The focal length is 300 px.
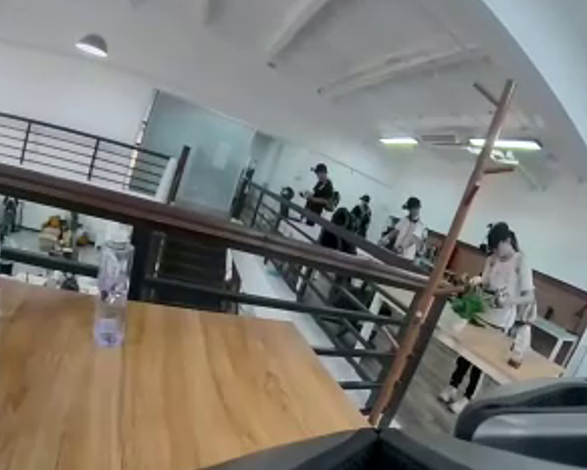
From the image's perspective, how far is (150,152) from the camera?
209.76 inches

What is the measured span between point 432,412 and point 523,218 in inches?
142.88

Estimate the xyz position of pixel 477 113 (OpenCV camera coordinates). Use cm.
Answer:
(259.1, -191.1, 388.9)

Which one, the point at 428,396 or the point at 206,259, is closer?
the point at 428,396

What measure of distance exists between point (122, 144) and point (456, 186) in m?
5.700

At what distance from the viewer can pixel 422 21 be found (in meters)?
2.942

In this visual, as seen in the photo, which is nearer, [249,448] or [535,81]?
[249,448]

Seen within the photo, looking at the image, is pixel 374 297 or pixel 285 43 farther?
pixel 285 43

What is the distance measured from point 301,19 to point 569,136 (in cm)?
380.3

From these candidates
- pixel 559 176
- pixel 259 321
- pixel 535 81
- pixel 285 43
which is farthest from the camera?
pixel 285 43

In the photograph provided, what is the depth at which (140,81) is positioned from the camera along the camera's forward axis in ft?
16.774

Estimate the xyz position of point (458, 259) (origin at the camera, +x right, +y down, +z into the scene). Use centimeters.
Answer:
(286.5, 37.3, 477.5)

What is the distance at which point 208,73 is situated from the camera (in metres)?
5.214

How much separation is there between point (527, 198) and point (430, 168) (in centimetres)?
193.8

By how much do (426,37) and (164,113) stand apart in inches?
171.30

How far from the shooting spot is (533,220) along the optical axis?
3705mm

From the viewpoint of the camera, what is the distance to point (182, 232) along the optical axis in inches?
34.68

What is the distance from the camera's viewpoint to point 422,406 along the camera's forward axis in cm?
191.4

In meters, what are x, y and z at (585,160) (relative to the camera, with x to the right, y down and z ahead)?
(1.758, -0.557, 1.339)

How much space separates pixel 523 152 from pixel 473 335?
11.340ft

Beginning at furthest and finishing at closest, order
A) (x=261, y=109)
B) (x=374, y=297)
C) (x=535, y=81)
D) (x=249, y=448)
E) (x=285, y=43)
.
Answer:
(x=261, y=109), (x=285, y=43), (x=374, y=297), (x=535, y=81), (x=249, y=448)

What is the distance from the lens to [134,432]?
391 millimetres

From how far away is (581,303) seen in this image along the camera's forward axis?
2742 mm
